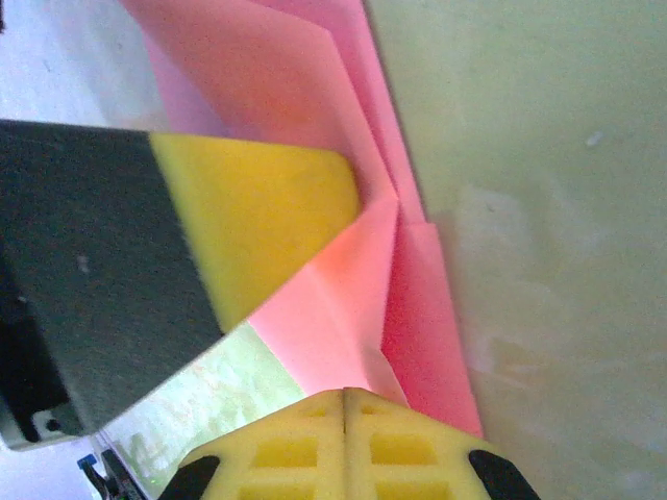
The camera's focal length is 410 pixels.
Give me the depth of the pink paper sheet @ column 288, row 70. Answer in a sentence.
From where the picture was taken, the pink paper sheet is about 9.9 cm away.
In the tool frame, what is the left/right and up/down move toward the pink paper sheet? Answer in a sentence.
The end effector points straight at the pink paper sheet after shifting 1.4 cm left and 7.1 cm up.
